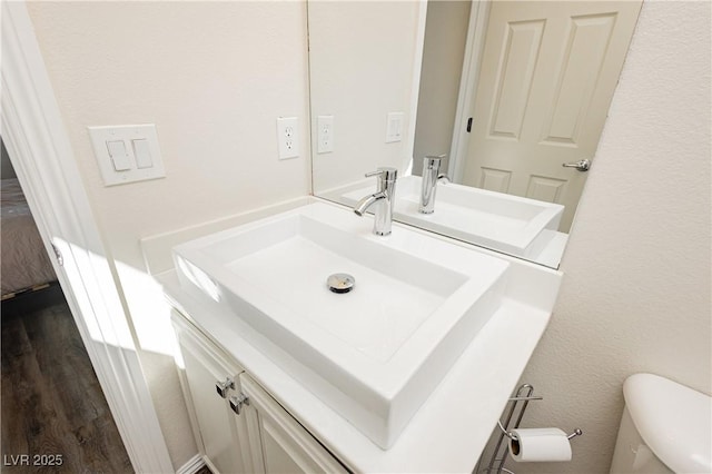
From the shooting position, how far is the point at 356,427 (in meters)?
0.52

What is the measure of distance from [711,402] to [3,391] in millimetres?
2592

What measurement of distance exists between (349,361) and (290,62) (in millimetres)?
922

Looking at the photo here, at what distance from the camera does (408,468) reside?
0.46 meters

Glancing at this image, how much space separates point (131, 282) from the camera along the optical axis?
2.90 ft

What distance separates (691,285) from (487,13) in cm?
73

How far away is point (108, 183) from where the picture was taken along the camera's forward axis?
2.53ft

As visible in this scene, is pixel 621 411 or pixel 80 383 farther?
pixel 80 383

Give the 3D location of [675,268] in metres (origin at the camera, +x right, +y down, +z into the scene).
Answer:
(0.61, 0.06, 0.63)

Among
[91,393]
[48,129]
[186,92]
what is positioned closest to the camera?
[48,129]

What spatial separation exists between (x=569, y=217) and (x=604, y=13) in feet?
1.33

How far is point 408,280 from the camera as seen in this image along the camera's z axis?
0.85m

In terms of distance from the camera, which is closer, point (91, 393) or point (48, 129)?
point (48, 129)

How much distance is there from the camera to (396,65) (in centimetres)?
107

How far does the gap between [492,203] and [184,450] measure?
1313 mm

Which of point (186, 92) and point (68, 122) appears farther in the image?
point (186, 92)

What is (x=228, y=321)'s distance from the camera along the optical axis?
736 millimetres

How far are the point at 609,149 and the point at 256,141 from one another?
35.1 inches

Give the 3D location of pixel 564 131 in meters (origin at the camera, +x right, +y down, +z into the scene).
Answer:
(0.47, -0.24, 0.74)

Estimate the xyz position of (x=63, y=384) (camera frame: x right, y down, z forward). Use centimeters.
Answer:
(-144, 73, 164)

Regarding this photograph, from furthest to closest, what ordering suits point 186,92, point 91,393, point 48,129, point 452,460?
point 91,393 → point 186,92 → point 48,129 → point 452,460

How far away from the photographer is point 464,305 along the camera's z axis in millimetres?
627

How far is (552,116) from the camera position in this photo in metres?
0.77
